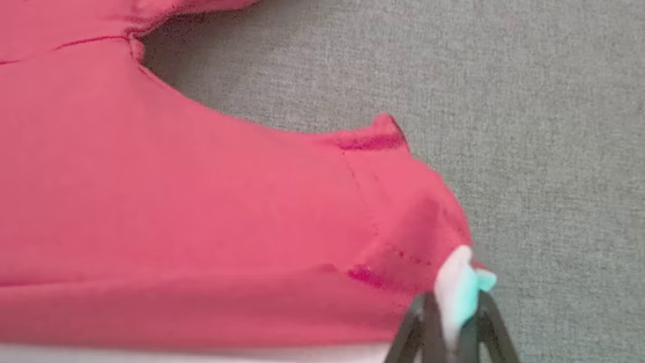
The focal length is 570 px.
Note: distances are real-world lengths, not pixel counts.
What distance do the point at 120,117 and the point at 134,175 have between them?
0.024 meters

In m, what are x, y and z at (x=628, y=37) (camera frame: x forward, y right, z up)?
(0.246, 0.137, 0.067)

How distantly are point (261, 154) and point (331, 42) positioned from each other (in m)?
0.079

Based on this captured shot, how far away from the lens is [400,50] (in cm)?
24.5

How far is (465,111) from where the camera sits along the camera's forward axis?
0.746ft

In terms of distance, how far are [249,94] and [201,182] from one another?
64 millimetres

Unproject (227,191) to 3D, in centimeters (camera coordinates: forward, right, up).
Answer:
(17.9, -2.7, -0.3)

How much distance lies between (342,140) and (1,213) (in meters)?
0.101

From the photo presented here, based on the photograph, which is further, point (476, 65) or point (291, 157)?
point (476, 65)

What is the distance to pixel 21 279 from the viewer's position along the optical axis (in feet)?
0.557

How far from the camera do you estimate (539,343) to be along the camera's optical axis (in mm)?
179

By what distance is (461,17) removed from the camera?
0.253 metres

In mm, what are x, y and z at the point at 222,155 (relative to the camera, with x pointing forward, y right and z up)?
(189, -30, 7)

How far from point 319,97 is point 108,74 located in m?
0.072

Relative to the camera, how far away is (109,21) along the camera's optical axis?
0.229 metres

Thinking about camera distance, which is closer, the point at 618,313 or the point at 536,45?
the point at 618,313

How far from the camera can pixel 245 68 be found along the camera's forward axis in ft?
0.796

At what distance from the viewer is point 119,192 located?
0.182m

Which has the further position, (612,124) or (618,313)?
(612,124)

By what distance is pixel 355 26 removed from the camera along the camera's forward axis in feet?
0.829
